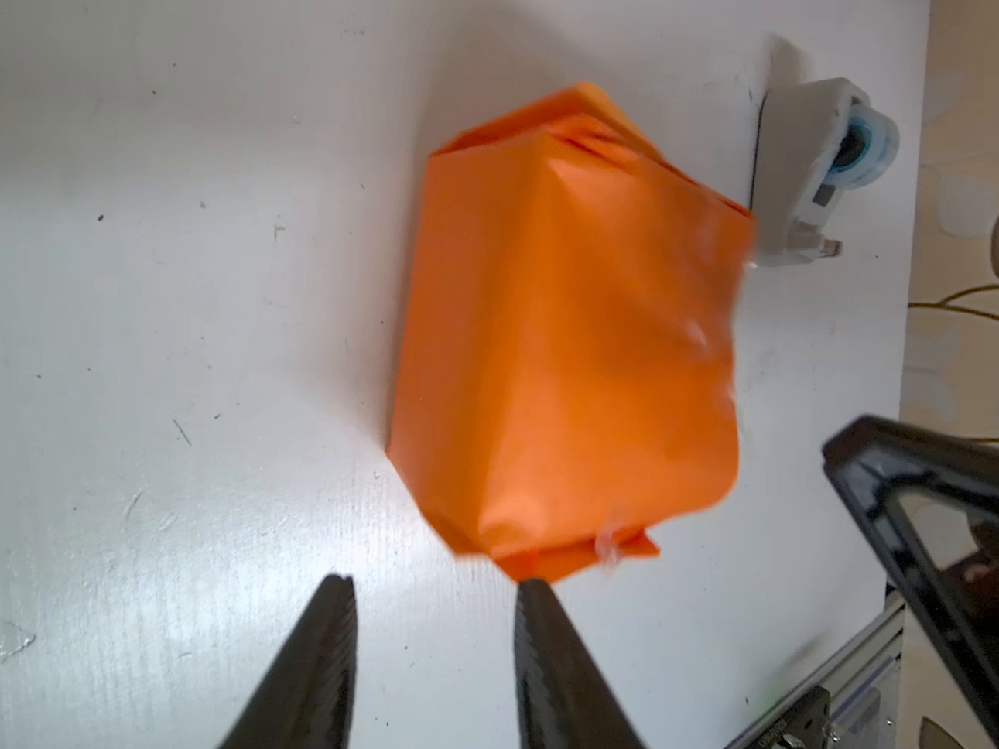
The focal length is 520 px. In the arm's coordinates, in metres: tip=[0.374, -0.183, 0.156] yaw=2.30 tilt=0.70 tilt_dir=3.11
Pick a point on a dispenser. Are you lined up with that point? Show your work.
Dispenser: pixel (809, 173)
Spot straight below the gripper: (262, 454)
Error right in the image: about 0.349 m
Error up in the image: about 0.146 m
Image right, in the arm's axes = (cos(yaw), sin(yaw)) = (cos(2.30), sin(2.30)) = (-0.666, 0.746)
Image up, in the arm's axes = (-sin(yaw), cos(yaw)) = (-0.746, -0.666)
Move = error right * image right + error up * image up = 0.349 * (-0.666, 0.746) + 0.146 * (-0.746, -0.666) = (-0.341, 0.163) m
New position = tip + move = (0.374, -0.183) + (-0.341, 0.163) = (0.033, -0.020) m
Length of the move = sqrt((-0.341)^2 + 0.163^2) = 0.378 m
Lined up (within 0.02 m)? 0.378 >= 0.02, so no
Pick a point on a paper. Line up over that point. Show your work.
Paper: pixel (566, 349)
Spot straight below the gripper: (262, 454)
Error right in the image: about 0.095 m
Error up in the image: about 0.041 m
Image right, in the arm's axes = (cos(yaw), sin(yaw)) = (cos(2.30), sin(2.30)) = (-0.666, 0.746)
Image up, in the arm's axes = (-sin(yaw), cos(yaw)) = (-0.746, -0.666)
Move = error right * image right + error up * image up = 0.095 * (-0.666, 0.746) + 0.041 * (-0.746, -0.666) = (-0.094, 0.044) m
New position = tip + move = (0.374, -0.183) + (-0.094, 0.044) = (0.280, -0.139) m
Length of the move = sqrt((-0.094)^2 + 0.044^2) = 0.104 m
Lined up before moving (within 0.02 m)? 0.104 >= 0.02, so no
